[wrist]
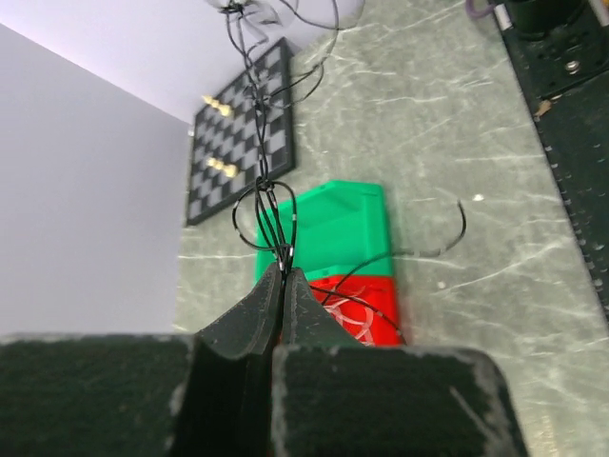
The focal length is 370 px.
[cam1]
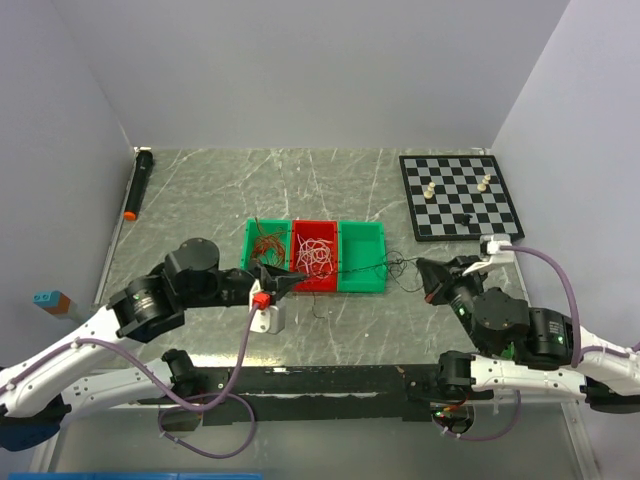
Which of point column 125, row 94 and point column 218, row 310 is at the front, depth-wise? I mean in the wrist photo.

Point column 218, row 310

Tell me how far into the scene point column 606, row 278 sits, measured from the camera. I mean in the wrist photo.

323mm

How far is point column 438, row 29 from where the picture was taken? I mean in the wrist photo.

521mm

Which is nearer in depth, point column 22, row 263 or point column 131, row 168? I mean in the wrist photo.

Point column 22, row 263

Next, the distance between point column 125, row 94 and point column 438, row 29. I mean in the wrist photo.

689mm

